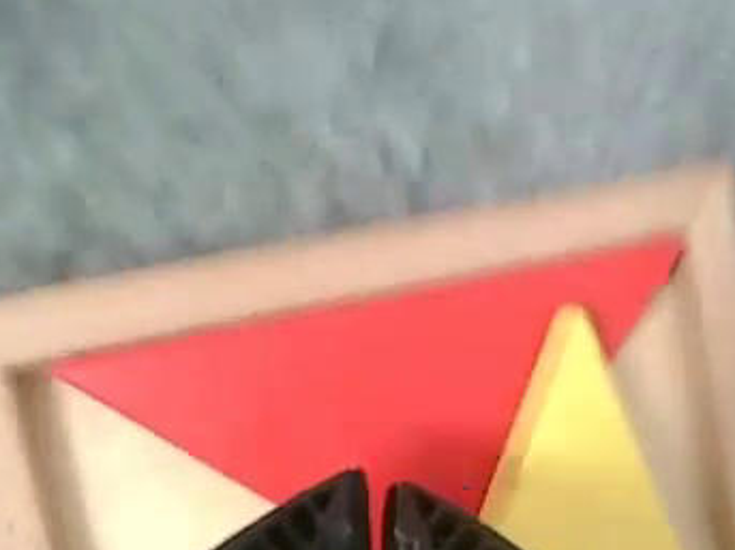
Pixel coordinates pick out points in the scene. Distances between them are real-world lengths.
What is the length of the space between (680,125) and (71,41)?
3.83 inches

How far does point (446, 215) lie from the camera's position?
0.512ft

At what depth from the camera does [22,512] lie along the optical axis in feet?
0.453

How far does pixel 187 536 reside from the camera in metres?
0.148

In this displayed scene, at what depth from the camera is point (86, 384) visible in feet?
0.463

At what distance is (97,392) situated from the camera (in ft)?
0.464

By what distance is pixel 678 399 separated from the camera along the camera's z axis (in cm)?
15.5

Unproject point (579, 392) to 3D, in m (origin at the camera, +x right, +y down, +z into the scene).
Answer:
(0.033, 0.018, 0.146)

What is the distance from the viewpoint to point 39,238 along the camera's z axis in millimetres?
150

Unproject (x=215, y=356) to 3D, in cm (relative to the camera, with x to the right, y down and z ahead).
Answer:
(-2.2, 1.2, 14.4)

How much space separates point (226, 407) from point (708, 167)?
0.089 meters

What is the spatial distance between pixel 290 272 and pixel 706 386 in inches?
2.73

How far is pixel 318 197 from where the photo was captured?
0.155 m

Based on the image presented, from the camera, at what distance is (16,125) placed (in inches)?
5.91

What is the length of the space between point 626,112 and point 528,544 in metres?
0.073

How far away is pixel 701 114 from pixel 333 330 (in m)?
0.073

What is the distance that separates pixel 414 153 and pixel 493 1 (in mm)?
28

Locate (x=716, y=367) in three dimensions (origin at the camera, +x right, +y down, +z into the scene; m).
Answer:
(0.057, 0.015, 0.153)
